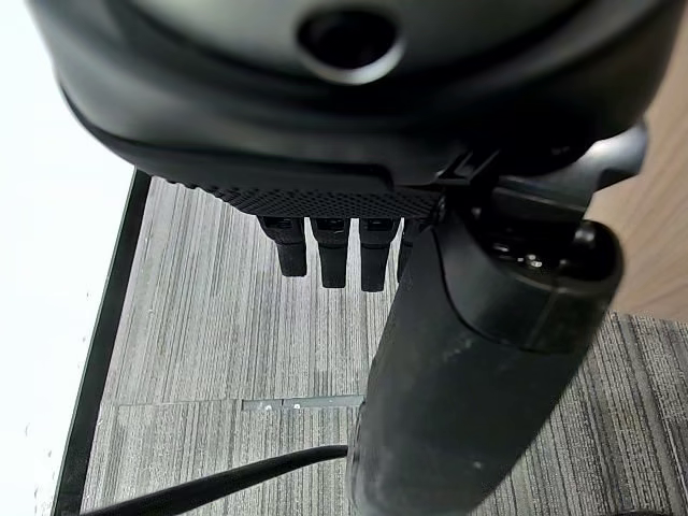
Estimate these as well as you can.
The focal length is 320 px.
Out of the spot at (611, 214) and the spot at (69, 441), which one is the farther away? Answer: the spot at (69, 441)
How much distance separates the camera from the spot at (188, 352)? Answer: 63.0 centimeters
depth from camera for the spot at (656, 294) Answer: 34.8 centimeters
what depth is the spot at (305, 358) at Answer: 55.7 centimeters
